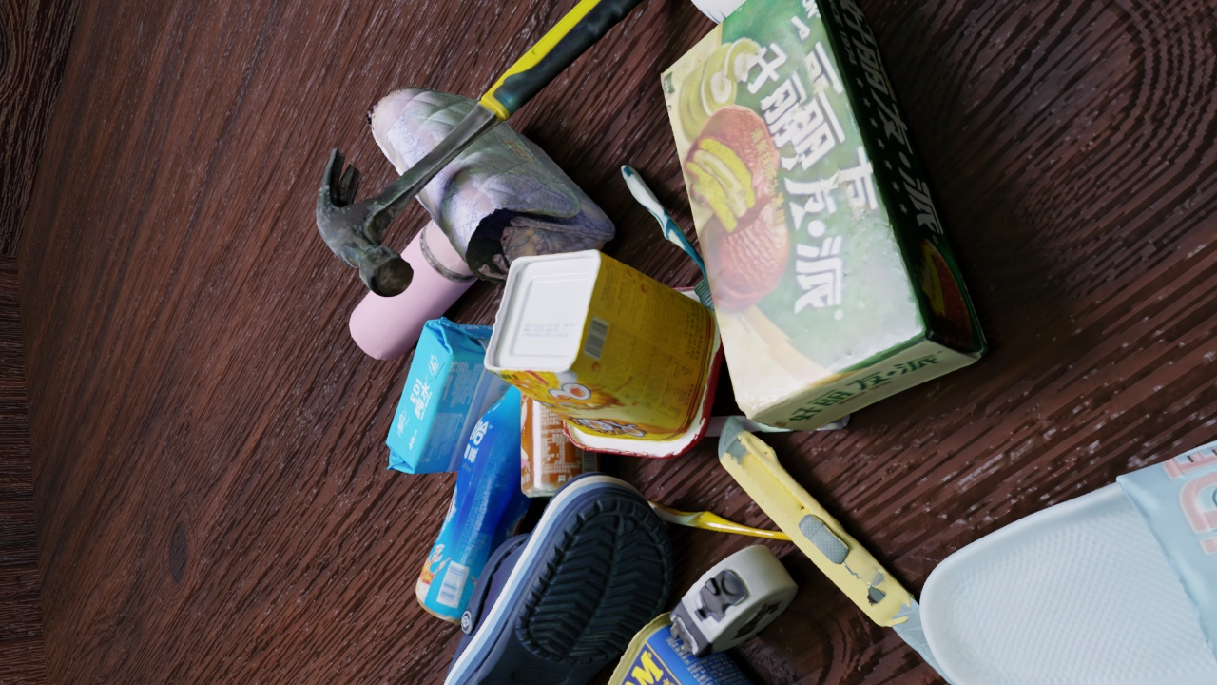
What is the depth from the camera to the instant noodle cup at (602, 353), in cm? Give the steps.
Edge pixels: (485, 356), (720, 356)
True size parallel to the image plane ≈ 14.8 cm
Size in pixels = 720 - 485 = 235 px
Focal length ≈ 870 px
Distance from the camera = focal length * true size / size in pixels = 870 * 14.8 / 235 = 54.8 cm
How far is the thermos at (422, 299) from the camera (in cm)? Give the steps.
Edge pixels: (454, 248), (358, 346)
True size parallel to the image plane ≈ 12.7 cm
Size in pixels = sqrt((454 - 358)^2 + (346 - 248)^2) = 137 px
Distance from the camera = focal length * true size / size in pixels = 870 * 12.7 / 137 = 80.6 cm
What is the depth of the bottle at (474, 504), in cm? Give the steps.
Edge pixels: (521, 393), (439, 619)
True size parallel to the image plane ≈ 19.1 cm
Size in pixels = sqrt((521 - 439)^2 + (619 - 393)^2) = 240 px
Distance from the camera = focal length * true size / size in pixels = 870 * 19.1 / 240 = 69.2 cm
